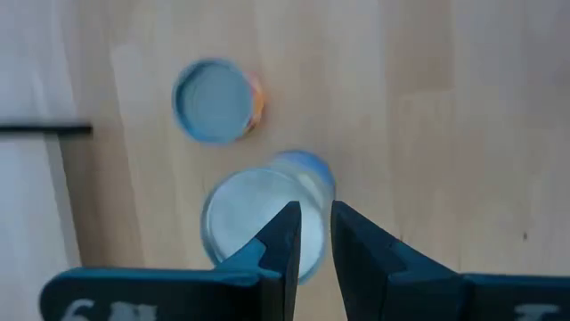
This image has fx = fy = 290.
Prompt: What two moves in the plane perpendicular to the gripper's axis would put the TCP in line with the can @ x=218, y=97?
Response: Left 6.2 cm, up 2.8 cm.

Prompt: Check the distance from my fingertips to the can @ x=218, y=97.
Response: Approximately 14.0 cm.

